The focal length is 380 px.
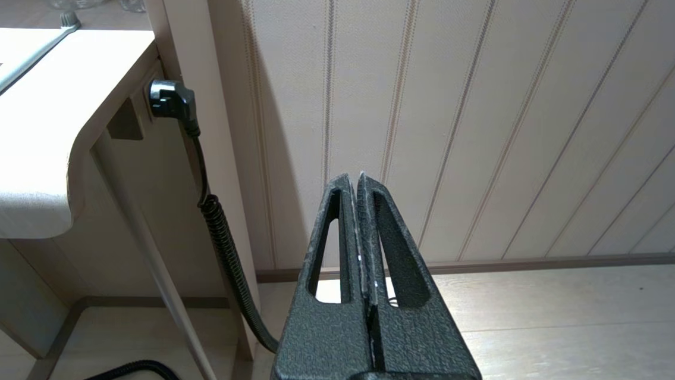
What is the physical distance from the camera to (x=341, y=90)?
26.72 inches

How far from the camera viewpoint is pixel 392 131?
747 mm

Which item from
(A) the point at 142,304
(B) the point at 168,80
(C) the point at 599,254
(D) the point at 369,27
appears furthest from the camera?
(C) the point at 599,254

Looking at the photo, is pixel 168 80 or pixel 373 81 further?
pixel 373 81

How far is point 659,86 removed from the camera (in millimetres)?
718

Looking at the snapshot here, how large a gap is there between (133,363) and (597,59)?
1.12m

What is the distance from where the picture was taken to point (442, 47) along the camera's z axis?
63.7 cm

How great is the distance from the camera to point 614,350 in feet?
3.06

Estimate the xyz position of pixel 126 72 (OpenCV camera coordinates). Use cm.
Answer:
(-17.4, -9.7, 31.1)

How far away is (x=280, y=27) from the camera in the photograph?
59.3 cm

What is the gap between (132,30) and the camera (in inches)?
14.50

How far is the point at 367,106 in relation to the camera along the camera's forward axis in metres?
0.70

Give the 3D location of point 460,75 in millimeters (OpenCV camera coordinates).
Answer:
(210, -196, 674)

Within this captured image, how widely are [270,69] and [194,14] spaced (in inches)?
7.43

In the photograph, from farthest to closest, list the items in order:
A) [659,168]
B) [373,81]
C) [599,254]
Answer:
[599,254] → [659,168] → [373,81]

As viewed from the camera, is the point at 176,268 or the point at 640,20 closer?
the point at 640,20

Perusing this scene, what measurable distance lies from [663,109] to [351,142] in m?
0.59

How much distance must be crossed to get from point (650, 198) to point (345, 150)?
2.464ft

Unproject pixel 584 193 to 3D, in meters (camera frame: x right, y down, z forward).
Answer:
(0.570, 0.009, 0.909)

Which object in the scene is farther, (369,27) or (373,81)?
(373,81)

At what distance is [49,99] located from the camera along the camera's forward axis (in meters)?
0.27

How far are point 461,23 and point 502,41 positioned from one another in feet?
0.26

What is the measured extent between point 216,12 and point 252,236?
1.727 ft
